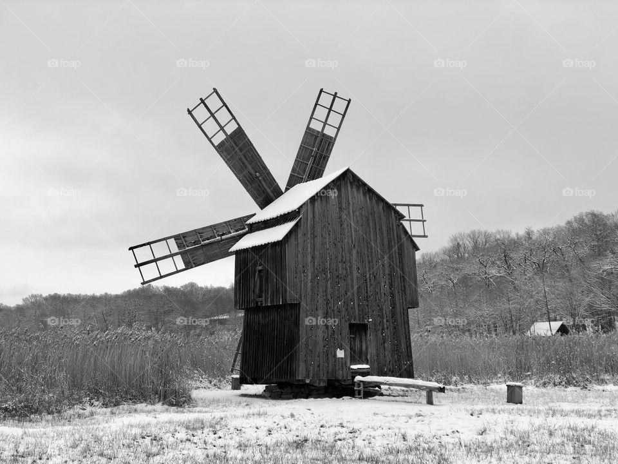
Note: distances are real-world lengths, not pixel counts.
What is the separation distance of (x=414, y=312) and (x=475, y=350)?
39.7 meters

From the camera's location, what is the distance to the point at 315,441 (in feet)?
30.0

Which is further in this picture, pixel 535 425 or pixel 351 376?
pixel 351 376

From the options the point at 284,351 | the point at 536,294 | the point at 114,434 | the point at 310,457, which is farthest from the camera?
the point at 536,294

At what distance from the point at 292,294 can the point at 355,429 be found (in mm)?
7582

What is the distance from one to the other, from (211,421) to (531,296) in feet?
174

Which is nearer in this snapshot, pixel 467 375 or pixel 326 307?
pixel 326 307

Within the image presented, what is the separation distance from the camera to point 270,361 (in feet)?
60.0

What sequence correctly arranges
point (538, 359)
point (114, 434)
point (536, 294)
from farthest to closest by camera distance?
point (536, 294)
point (538, 359)
point (114, 434)

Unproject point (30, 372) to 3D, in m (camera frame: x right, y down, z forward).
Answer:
(-6.83, 3.43, 13.40)

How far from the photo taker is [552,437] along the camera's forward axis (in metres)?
8.96

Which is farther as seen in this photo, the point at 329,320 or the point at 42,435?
the point at 329,320

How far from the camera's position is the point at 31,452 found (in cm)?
786

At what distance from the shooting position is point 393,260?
1970 centimetres

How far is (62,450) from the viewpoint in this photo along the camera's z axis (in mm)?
8109

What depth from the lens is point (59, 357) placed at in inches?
559

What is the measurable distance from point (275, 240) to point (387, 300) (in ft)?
15.1

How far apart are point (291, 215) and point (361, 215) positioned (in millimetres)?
2569

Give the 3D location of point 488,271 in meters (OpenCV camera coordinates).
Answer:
(21.95, 4.85, 66.88)

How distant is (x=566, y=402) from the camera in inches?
620

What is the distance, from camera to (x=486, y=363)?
23.4 m

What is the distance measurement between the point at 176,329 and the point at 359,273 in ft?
161

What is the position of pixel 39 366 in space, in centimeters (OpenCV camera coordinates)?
(-674, 336, 1366)
